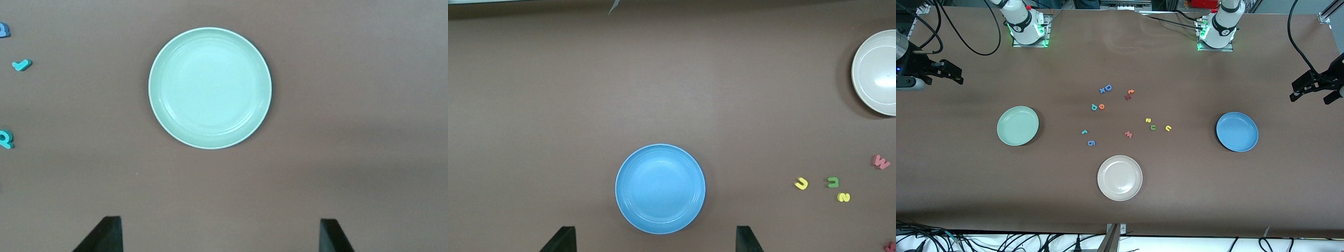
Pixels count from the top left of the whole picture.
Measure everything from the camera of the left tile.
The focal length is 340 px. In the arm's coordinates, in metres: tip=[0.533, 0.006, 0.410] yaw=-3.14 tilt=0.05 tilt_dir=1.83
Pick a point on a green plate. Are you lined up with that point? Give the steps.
Green plate: at (210, 88)
Going straight down, the gripper lands at: (234, 100)
Error right in the image ≈ -0.040 m
Error up in the image ≈ 0.022 m
Image right, in the arm's axes = (cos(yaw), sin(yaw)) = (cos(-3.14), sin(-3.14)) = (-1.000, -0.002)
Image up, in the arm's axes = (-sin(yaw), cos(yaw)) = (0.002, -1.000)
Move = error right * image right + error up * image up = -0.040 * (-1.000, -0.002) + 0.022 * (0.002, -1.000) = (0.040, -0.022) m
Goal = tip + move = (0.533, 0.006) + (0.040, -0.022) = (0.573, -0.016) m
Length of the move = sqrt(0.040^2 + (-0.022)^2) = 0.046 m
Lined up (within 0.02 m)? 0.046 >= 0.02, so no
